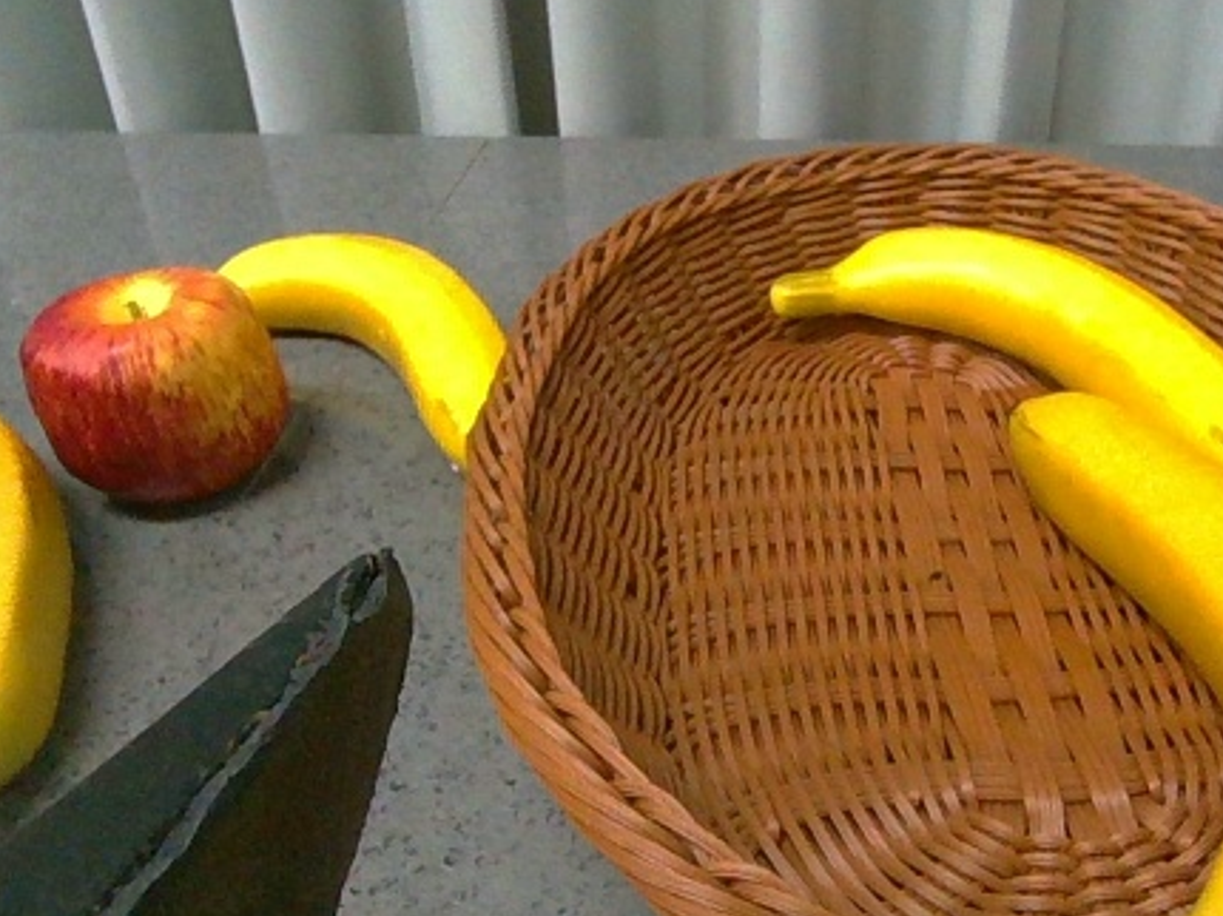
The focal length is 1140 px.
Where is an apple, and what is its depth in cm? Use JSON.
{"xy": [155, 376], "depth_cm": 33.1}
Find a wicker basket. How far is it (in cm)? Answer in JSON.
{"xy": [874, 735], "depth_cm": 27.0}
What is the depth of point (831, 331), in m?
0.422
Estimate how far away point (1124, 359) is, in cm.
35.6
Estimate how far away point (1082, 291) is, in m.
0.380
